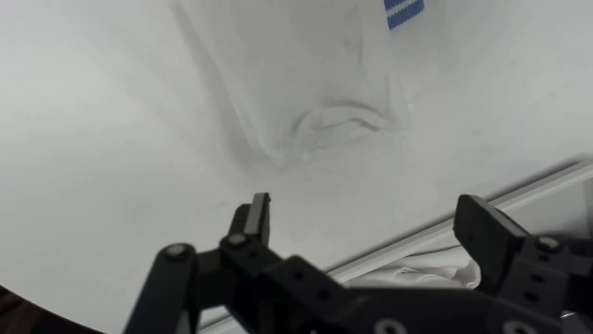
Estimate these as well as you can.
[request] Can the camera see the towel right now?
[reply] Yes.
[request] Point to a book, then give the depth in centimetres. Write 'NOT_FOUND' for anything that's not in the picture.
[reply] NOT_FOUND
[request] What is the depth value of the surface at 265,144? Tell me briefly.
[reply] 36.4 centimetres or so.
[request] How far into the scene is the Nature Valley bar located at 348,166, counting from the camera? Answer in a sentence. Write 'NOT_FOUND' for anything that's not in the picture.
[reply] NOT_FOUND
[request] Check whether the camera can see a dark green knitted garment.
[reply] No.
